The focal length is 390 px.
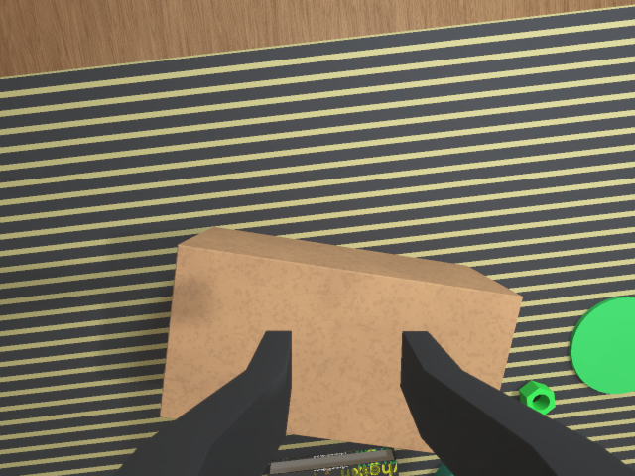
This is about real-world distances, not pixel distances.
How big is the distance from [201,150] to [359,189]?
14.1 centimetres

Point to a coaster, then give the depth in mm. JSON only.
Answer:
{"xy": [606, 346], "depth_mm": 364}

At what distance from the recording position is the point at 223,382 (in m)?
0.26

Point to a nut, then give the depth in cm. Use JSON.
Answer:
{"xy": [536, 390], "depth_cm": 35.9}

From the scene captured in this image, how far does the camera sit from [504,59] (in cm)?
32.7

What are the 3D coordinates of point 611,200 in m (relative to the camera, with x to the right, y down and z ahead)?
(0.264, -0.033, 0.347)

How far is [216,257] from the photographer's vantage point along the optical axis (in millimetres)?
251

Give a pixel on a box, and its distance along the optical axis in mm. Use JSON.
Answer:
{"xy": [328, 326], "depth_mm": 259}

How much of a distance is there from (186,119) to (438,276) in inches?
9.56

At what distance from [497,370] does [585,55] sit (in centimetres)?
27.4

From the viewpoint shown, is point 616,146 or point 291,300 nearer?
point 291,300

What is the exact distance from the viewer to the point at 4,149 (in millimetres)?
331

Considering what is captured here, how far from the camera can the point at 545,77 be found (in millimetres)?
330

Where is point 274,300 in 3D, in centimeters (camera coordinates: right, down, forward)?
(-2.9, 4.2, 25.6)

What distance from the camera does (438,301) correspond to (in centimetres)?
25.8

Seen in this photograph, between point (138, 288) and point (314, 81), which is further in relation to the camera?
point (138, 288)

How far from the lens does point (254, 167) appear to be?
0.34m

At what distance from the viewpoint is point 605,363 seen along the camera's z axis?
1.201 ft

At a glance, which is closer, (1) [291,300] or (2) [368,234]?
(1) [291,300]

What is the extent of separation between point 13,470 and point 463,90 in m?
0.55
